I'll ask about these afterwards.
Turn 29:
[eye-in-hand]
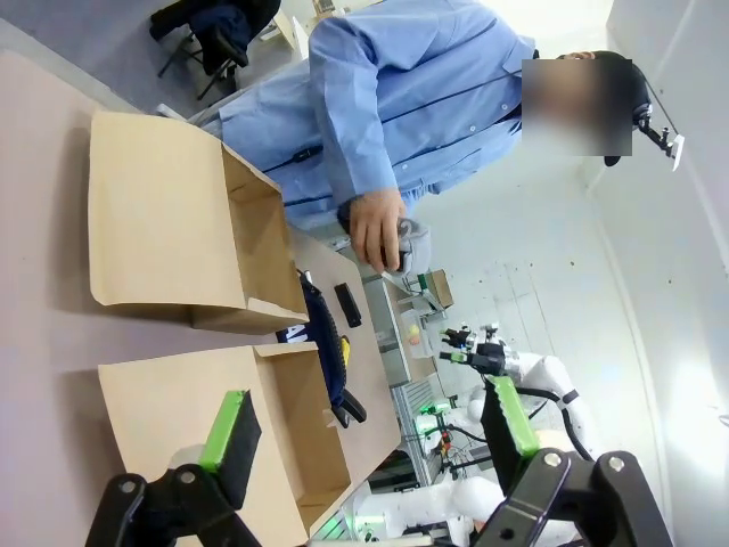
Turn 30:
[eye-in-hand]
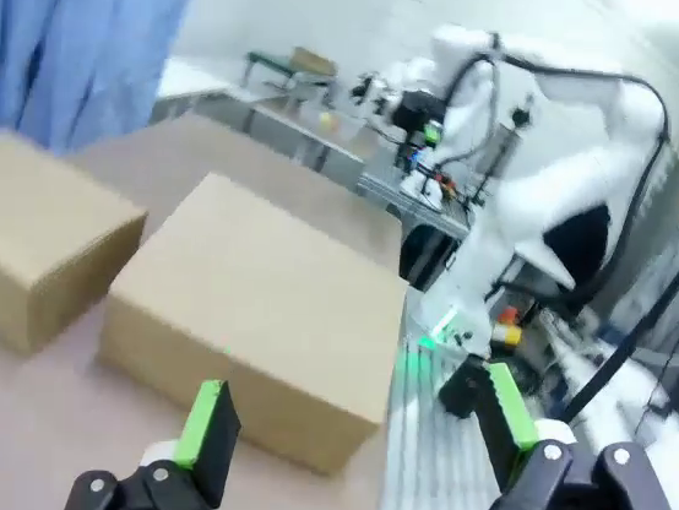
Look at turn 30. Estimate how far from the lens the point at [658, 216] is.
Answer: 311 cm
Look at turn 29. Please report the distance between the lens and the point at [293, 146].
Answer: 72 cm
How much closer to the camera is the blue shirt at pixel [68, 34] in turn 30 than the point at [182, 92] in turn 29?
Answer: 147 cm
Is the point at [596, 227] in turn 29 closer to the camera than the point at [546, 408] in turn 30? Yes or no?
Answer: no
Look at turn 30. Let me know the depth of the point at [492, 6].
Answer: 281 cm
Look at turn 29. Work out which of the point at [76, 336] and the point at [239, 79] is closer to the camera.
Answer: the point at [76, 336]
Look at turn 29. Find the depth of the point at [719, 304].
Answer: 191 cm
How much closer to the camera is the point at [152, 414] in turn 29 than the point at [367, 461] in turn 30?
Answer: 10 cm
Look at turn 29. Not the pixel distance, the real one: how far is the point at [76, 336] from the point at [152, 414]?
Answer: 10 cm
